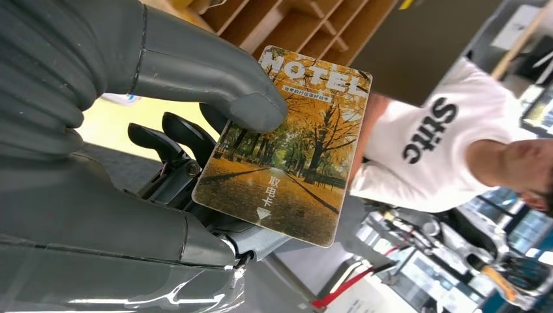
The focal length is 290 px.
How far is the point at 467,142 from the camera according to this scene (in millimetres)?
780

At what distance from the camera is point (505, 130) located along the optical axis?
0.750 meters

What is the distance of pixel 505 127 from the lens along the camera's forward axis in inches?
29.58

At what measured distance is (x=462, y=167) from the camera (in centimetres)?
78.9
